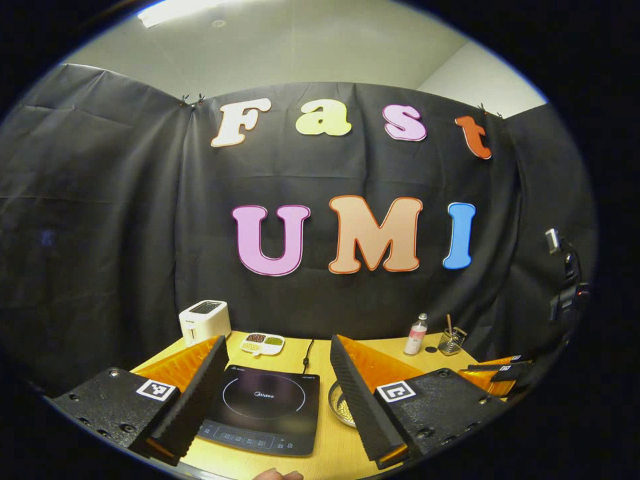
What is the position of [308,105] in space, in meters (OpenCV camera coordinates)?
(-0.018, -0.658, 0.748)

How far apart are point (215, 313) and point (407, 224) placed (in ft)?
2.520

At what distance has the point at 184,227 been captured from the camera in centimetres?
78.6

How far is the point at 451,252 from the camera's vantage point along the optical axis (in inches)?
29.02

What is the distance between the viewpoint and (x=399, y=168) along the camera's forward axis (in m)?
0.729

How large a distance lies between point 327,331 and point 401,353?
31.6cm

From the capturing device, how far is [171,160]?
0.750 metres

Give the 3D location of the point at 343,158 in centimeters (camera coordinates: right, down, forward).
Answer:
(9.7, -34.4, 74.5)

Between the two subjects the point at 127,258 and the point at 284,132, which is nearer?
the point at 127,258

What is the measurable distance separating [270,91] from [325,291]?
107.7cm

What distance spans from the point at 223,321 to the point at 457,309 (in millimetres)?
985

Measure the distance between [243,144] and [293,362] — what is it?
979 millimetres

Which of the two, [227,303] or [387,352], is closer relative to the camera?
[387,352]

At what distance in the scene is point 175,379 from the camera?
0.066 m

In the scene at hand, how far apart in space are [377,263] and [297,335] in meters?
0.458

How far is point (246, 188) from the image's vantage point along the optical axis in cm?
77.5

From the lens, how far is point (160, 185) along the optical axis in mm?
704

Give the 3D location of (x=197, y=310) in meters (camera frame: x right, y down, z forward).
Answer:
(-0.420, 0.285, 0.620)

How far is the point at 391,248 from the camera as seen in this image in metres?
0.744

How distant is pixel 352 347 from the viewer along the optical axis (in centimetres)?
13.0
